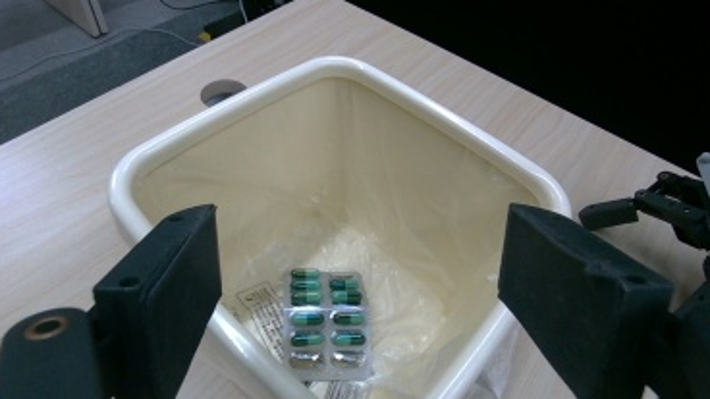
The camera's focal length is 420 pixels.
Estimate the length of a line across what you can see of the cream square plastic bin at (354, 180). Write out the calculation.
Real size ≈ 15.9 cm
Opposite edges: (167, 131), (491, 354)
Size in pixels = √((491 - 167)² + (354 - 131)²) = 393 px
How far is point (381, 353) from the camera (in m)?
0.279
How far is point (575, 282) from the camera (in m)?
0.074
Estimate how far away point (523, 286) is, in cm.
9.1
